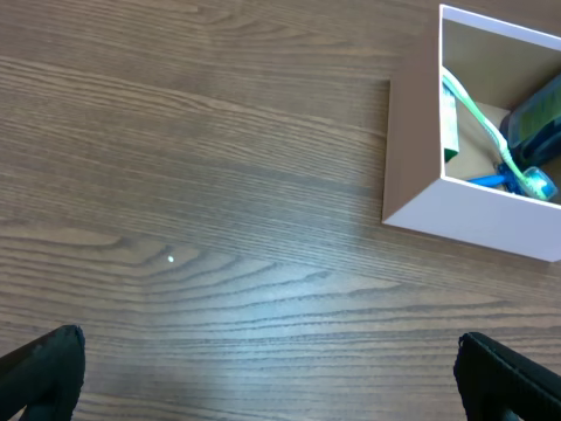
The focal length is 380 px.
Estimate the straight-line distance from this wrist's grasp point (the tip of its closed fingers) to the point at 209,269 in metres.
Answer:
0.237

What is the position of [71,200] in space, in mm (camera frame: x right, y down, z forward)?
(-181, -9, 324)

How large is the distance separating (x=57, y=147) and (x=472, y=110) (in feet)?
1.338

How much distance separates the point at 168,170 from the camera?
35.1 centimetres

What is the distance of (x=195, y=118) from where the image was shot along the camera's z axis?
376 mm

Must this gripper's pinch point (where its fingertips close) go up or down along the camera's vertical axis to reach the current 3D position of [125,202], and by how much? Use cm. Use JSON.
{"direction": "up", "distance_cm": 4.1}

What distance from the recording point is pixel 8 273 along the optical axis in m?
0.294

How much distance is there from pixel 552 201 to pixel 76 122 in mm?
487

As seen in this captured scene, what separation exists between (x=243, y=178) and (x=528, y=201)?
0.767 feet

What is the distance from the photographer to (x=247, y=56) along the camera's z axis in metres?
0.418

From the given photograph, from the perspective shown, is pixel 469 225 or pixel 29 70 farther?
pixel 29 70

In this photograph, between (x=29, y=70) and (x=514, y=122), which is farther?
(x=514, y=122)

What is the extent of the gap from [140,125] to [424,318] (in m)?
0.320

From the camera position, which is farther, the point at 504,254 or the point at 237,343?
the point at 504,254

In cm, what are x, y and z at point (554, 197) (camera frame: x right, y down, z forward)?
(28.7, -1.4, 39.9)

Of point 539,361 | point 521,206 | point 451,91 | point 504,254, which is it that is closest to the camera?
point 521,206

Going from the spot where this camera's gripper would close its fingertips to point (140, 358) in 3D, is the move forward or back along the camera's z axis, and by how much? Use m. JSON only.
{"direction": "forward", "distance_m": 0.194}

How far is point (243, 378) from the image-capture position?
0.976 feet

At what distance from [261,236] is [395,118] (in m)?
0.188

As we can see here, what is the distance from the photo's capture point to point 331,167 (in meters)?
0.384

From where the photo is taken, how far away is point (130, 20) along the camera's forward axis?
408 millimetres

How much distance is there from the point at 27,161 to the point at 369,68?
1.212 feet

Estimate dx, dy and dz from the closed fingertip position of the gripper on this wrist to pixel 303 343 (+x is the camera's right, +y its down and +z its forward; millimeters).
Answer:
(22, 76, 221)

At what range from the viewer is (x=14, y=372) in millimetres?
69

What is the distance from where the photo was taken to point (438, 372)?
0.328 m

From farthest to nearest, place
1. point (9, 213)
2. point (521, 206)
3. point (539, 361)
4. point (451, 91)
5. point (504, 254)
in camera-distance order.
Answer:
1. point (451, 91)
2. point (504, 254)
3. point (539, 361)
4. point (9, 213)
5. point (521, 206)

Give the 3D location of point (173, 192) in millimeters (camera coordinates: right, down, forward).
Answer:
(-97, -16, 344)
